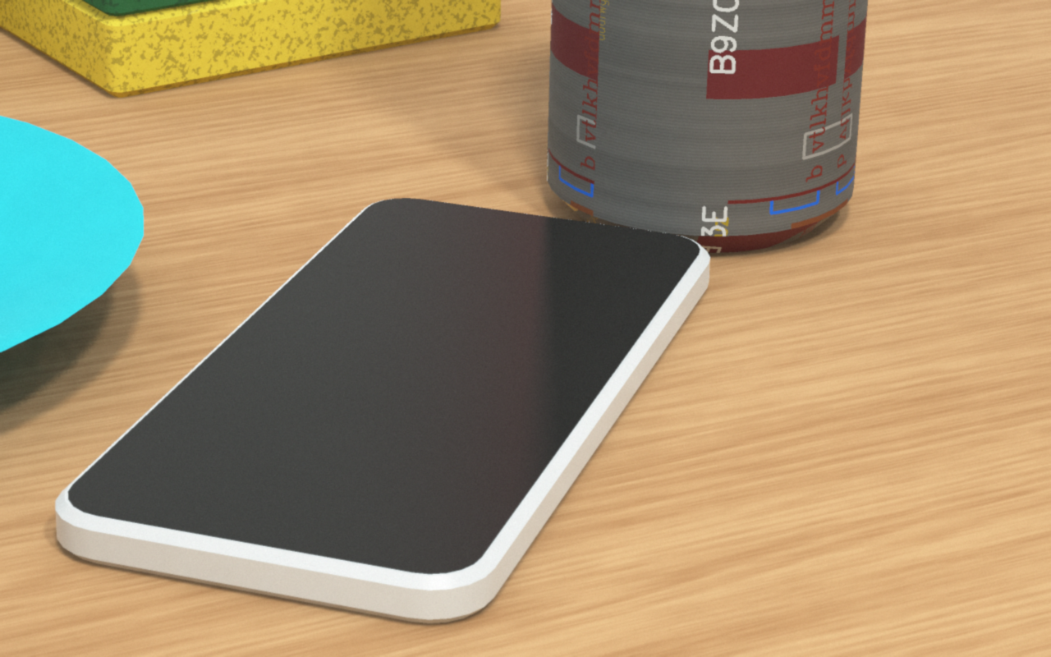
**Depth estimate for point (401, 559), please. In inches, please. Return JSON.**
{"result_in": 15.9}

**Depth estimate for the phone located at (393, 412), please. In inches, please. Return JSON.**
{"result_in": 17.7}

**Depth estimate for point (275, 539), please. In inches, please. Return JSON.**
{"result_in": 16.1}

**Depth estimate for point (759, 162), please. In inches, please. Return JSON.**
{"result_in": 20.8}

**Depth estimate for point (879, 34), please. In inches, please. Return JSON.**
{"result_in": 26.6}

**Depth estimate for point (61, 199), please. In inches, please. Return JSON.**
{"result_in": 20.3}

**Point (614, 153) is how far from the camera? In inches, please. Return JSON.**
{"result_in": 20.9}

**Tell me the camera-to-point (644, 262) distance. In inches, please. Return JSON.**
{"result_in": 20.2}

